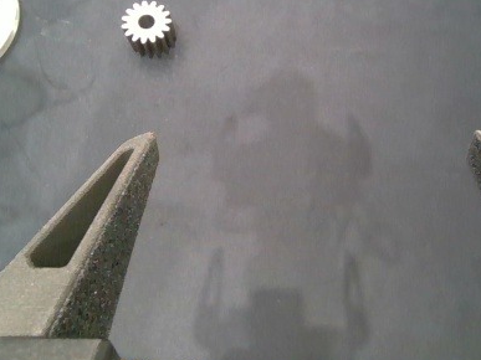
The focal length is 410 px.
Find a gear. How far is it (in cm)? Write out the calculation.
Position in the image: (148, 25)
Edge pixels: (140, 4), (158, 54)
Size in pixels = sqrt((158 - 140)^2 + (54 - 4)^2) = 53 px
Actual size: about 4.5 cm
Distance = focal length * actual size / size in pixels = 410 * 4.5 / 53 = 34.8 cm
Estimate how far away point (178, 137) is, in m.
0.350
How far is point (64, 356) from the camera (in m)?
0.061
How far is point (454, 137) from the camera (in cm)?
36.4
